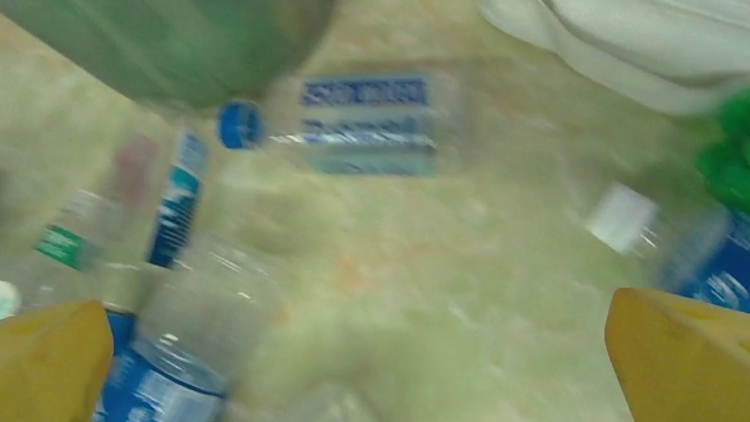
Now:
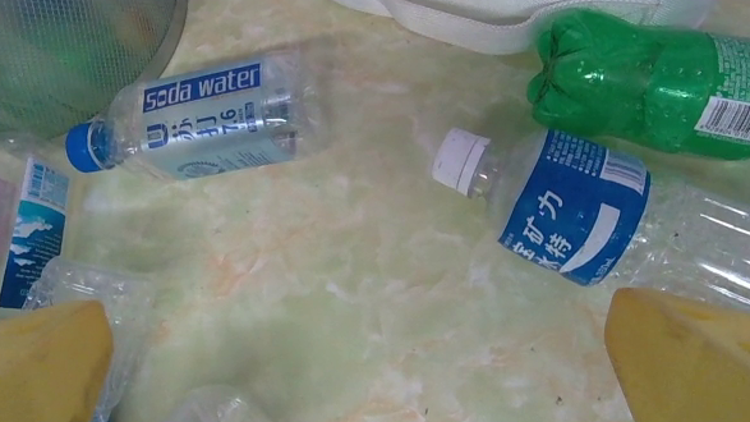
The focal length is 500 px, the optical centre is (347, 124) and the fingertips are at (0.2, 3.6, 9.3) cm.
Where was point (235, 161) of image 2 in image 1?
[378, 168]
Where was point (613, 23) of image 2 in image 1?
out of view
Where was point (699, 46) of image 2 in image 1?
out of view
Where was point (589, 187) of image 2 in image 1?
out of view
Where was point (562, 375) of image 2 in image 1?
out of view
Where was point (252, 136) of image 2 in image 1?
[405, 149]
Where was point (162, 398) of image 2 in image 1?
[275, 379]
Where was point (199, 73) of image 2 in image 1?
[361, 77]
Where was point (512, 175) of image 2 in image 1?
[680, 247]
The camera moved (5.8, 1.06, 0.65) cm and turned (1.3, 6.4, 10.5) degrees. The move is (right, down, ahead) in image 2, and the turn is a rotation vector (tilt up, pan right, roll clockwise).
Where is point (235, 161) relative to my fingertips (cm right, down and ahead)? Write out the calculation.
In image 1: (378, 168)
Lens distortion: small
With the camera's turn undone = (378, 168) rotated by (-1.3, -6.4, -10.5) degrees = (331, 178)
Shift in x = 331 - 235 = 96 px
Pixels from centre = 331 - 347 = -16 px
Depth = (focal length * move right - pixels from centre * move ahead) / shift = (500 * 5.8 - (-16) * 0.65) / 96 = (2900 - (-10.4)) / 96 = 2910.4 / 96 = 30.3 cm
Right of the camera = (x - centre x) * depth / focal length = (235 - 347) * 30.3 / 500 = -6.8 cm
Down from the camera = (y - centre y) * depth / focal length = (161 - 124) * 30.3 / 500 = 2.2 cm
Offset = (right, down, depth) - fingertips = (-6.8, 2.2, 30.3) - (0.2, 3.6, 9.3) = (-7.0, -1.4, 21.0) cm
Would closing now pinch that exact spot? no
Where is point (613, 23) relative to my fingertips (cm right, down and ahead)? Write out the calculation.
In image 1: out of view, so can't triangulate
Depth by eye: about 23.8 cm
Right of the camera: about 12.9 cm
Down from the camera: about -4.9 cm
Offset = (right, down, depth) - fingertips = (12.9, -4.9, 23.8) - (0.2, 3.6, 9.3) = (12.7, -8.5, 14.5) cm
Would closing now pinch that exact spot? no
